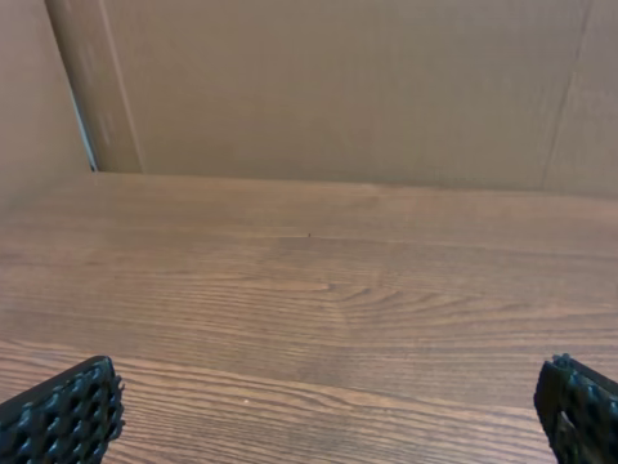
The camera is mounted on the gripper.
Query: What's the depth of point (9, 114) in this frame?
Result: ~0.615m
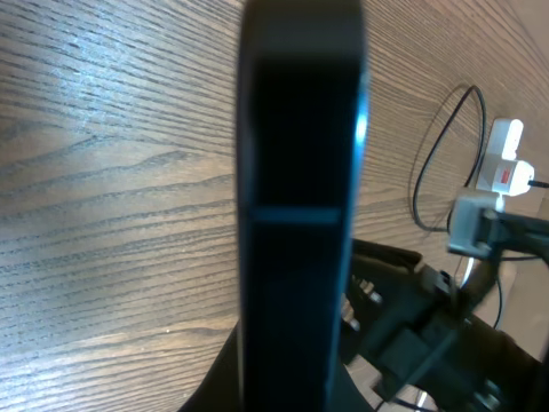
Query: What's the depth of point (383, 185) in this frame?
Result: ~0.390m
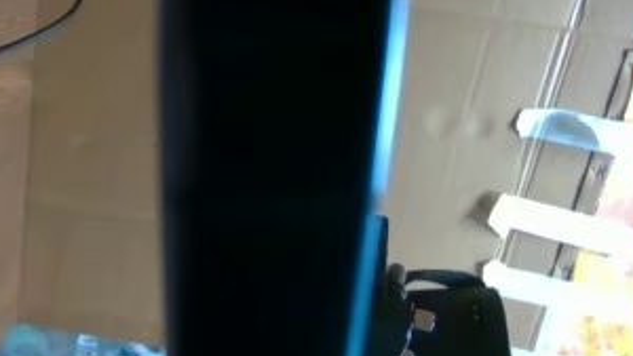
Query: What's the depth of point (131, 171) in this frame?
Result: ~1.020m
